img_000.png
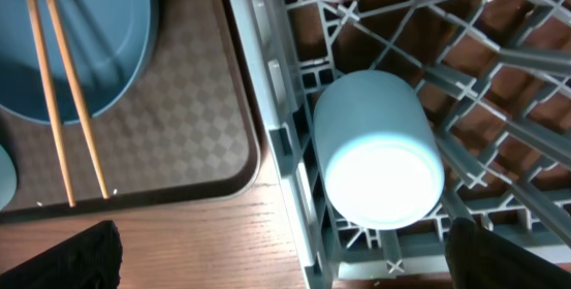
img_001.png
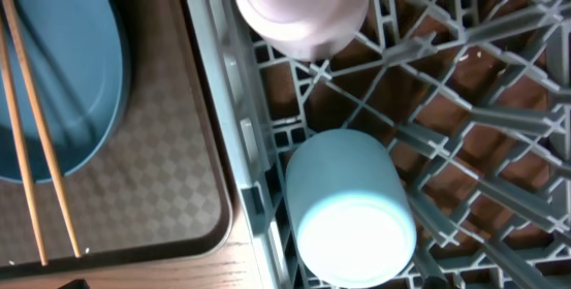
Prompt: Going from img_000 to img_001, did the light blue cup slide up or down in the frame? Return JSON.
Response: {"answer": "down"}

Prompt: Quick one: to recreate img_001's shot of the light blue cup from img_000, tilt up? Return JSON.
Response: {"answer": "yes"}

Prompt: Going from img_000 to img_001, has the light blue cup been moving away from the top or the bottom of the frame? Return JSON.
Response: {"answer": "the top"}

